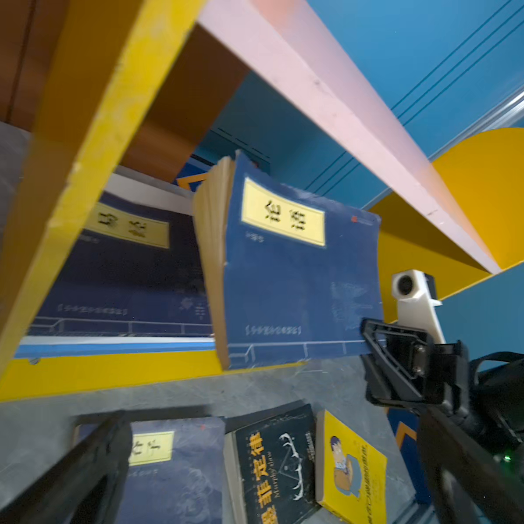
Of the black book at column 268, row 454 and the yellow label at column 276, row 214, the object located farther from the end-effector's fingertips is the black book.
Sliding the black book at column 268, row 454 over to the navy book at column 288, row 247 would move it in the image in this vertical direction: up.
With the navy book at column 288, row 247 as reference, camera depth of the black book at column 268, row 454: farther.
